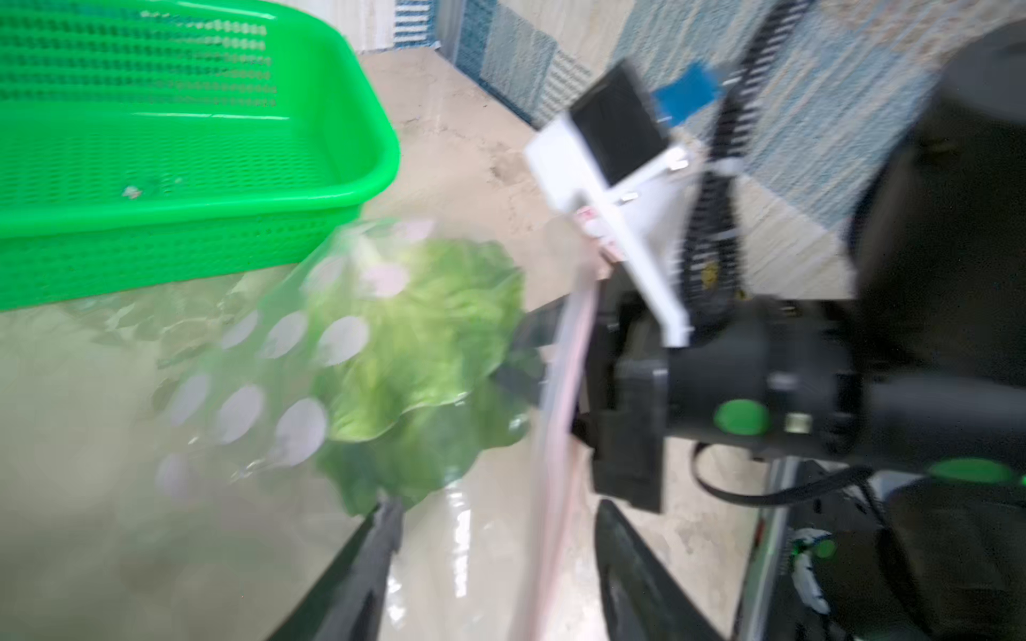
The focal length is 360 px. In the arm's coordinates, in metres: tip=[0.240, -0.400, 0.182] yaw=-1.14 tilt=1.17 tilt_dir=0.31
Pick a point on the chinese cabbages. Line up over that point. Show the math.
Chinese cabbages: at (422, 333)
Where the gripper would land: (424, 575)
Offset right in the picture ≈ -0.025 m
Offset up in the picture ≈ 0.089 m
Picture right, in the arm's axes = (cos(yaw), sin(yaw)) = (cos(-1.14), sin(-1.14)) = (0.418, -0.909)
Picture up, in the arm's axes = (-sin(yaw), cos(yaw)) = (0.909, 0.418)
Move = offset right × picture right + offset up × picture up = -0.025 × (0.418, -0.909) + 0.089 × (0.909, 0.418) = (0.070, 0.060) m
New position = tip + move = (0.240, -0.400) + (0.070, 0.060) = (0.310, -0.340) m
Distance to move = √(0.070² + 0.060²) = 0.092 m
Lined up to begin with (within 0.02 m)? 0.092 ≥ 0.02, so no
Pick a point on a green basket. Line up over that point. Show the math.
Green basket: at (356, 188)
Where the gripper would land: (424, 575)
Offset right in the picture ≈ -0.086 m
Offset up in the picture ≈ 0.203 m
Picture right, in the arm's axes = (cos(yaw), sin(yaw)) = (cos(-1.14), sin(-1.14)) = (0.418, -0.909)
Picture up, in the arm's axes = (-sin(yaw), cos(yaw)) = (0.909, 0.418)
Move = offset right × picture right + offset up × picture up = -0.086 × (0.418, -0.909) + 0.203 × (0.909, 0.418) = (0.149, 0.163) m
New position = tip + move = (0.240, -0.400) + (0.149, 0.163) = (0.389, -0.237) m
Distance to move = √(0.149² + 0.163²) = 0.221 m
Lined up to begin with (within 0.02 m)? 0.221 ≥ 0.02, so no
